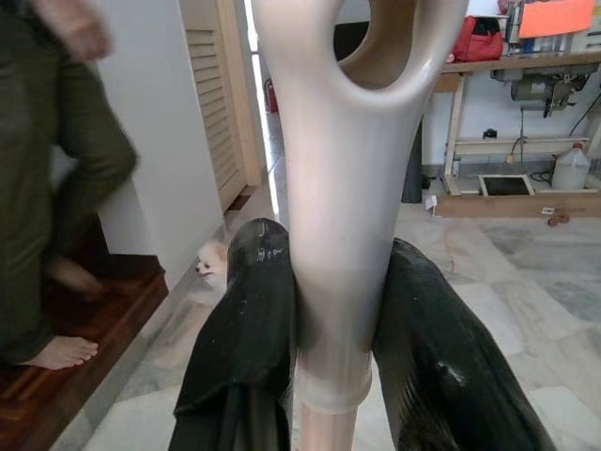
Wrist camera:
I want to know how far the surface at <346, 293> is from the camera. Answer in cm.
The depth is 7.6 centimeters.

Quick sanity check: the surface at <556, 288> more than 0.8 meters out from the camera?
yes

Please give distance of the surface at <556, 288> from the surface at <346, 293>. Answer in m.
1.472 meters

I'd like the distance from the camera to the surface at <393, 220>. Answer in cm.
It's about 7.5 centimeters away.

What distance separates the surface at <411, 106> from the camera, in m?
0.060 meters from the camera.

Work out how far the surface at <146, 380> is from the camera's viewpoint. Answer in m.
The surface at <146, 380> sits about 1.080 meters away.

